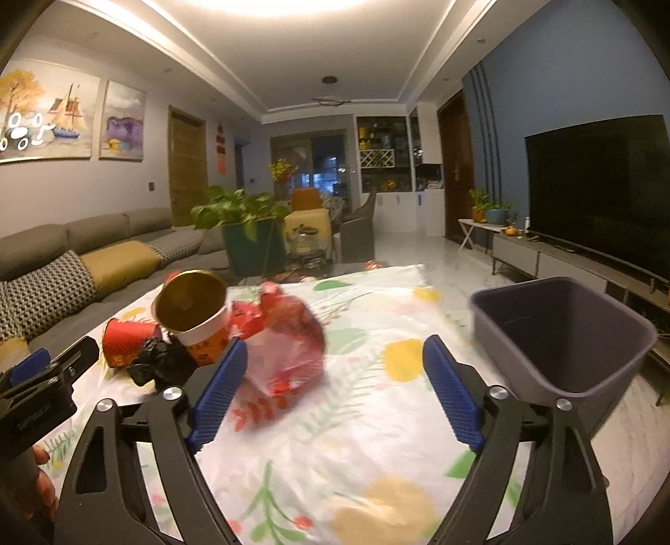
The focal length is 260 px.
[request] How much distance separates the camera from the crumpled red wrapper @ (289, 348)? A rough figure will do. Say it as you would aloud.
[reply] twenty-four centimetres
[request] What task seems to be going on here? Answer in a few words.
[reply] Clearing trash off a table
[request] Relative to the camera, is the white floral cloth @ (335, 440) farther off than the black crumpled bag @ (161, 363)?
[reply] no
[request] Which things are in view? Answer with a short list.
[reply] Cups, crumpled plastic, bin, potted plants, sofa, cushions, television, paintings
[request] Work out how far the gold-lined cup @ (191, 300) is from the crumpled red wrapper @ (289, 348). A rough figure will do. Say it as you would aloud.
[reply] twelve centimetres
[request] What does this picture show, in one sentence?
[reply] A gripper with blue pads reaches over a floral-covered table holding paper cups and crumpled plastic, with a bin beside it in a living room.
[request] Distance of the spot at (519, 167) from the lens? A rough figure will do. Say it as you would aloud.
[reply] one hundred eighty-eight centimetres
